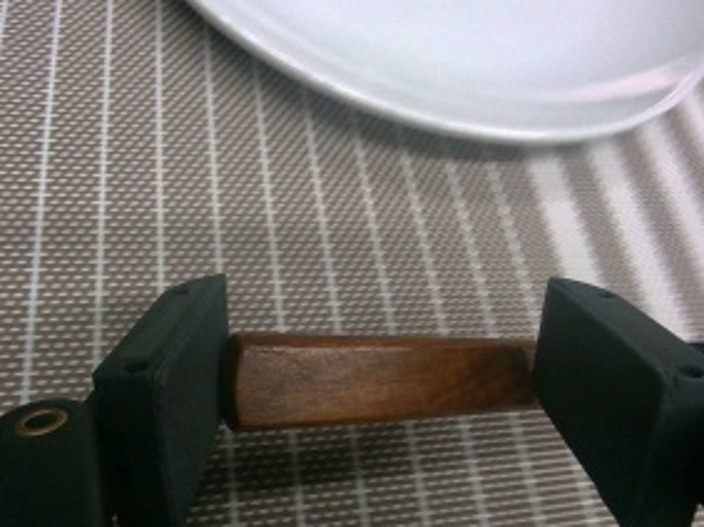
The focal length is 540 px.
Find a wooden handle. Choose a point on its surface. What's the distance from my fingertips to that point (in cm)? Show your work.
Where the fingertips would meet: pixel (381, 334), depth ≈ 11.4 cm
Wooden handle: pixel (312, 379), depth ≈ 10.3 cm
Forward = object depth - fingertip depth = 10.3 - 11.4 = -1.1 cm
Right of the fingertips ≈ -1.4 cm
Down from the fingertips ≈ 0.8 cm
Total distance = √(forward² + right² + down²) = √((-1.1)² + (-1.4)² + 0.8²) = 2.0 cm
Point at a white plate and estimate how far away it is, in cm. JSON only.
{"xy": [508, 70], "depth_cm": 16.6}
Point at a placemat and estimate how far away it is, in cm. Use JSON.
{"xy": [135, 167], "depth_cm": 12.8}
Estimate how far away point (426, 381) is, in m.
0.107
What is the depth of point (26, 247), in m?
0.115
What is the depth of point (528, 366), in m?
0.102
